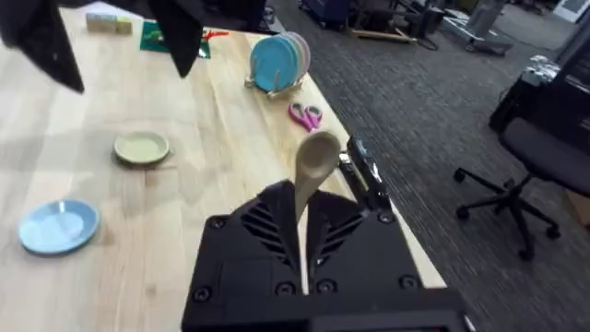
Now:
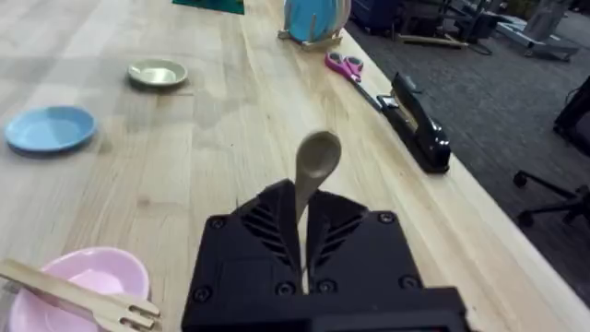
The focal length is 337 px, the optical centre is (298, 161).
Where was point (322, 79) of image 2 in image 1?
[286, 134]
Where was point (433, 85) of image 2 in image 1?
[385, 82]
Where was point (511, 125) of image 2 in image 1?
[453, 122]
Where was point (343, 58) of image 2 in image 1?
[304, 109]
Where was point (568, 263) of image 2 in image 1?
[496, 249]
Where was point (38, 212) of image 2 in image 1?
[66, 314]
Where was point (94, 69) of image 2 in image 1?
[81, 146]
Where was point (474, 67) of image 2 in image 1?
[422, 63]
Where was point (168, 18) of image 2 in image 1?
[139, 71]
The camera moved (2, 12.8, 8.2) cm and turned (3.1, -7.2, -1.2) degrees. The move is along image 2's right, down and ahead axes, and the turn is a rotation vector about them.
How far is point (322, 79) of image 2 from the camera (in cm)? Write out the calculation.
Match in image 1: (286, 134)
Lens distortion: small
With the camera's turn undone = (286, 134) rotated by (-3.1, 7.2, 1.2) degrees = (329, 152)
Shift in y = 152 - 79 = 73 px
Pixels from centre = 152 - 161 = -9 px
Depth = (focal length * move down - pixels from centre * move ahead) / shift = (337 * 12.8 - (-9) * 8.2) / 73 = (4313.6 - (-73.8)) / 73 = 4387.4 / 73 = 60.1 cm
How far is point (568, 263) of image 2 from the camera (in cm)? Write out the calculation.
Match in image 1: (496, 249)
Lens distortion: small
With the camera's turn undone = (496, 249) rotated by (-3.1, 7.2, 1.2) degrees = (560, 283)
Shift in y = 283 - 263 = 20 px
Pixels from centre = 283 - 161 = 122 px
Depth = (focal length * move down - pixels from centre * move ahead) / shift = (337 * 12.8 - 122 * 8.2) / 20 = (4313.6 - 1000.4) / 20 = 3313.2 / 20 = 165.7 cm
